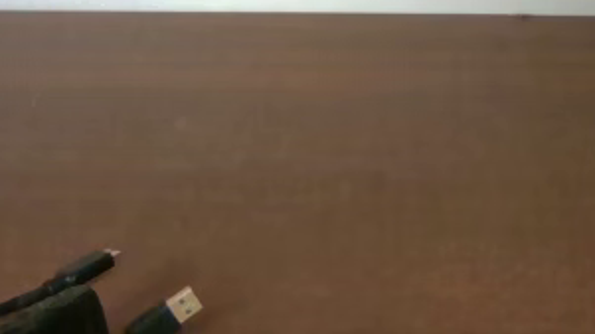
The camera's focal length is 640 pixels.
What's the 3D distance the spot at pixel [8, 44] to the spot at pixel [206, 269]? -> 36.4 cm.
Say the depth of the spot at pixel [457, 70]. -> 51.3 cm.
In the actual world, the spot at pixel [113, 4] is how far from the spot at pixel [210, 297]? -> 40.6 cm.
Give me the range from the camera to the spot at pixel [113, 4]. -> 65.4 cm.
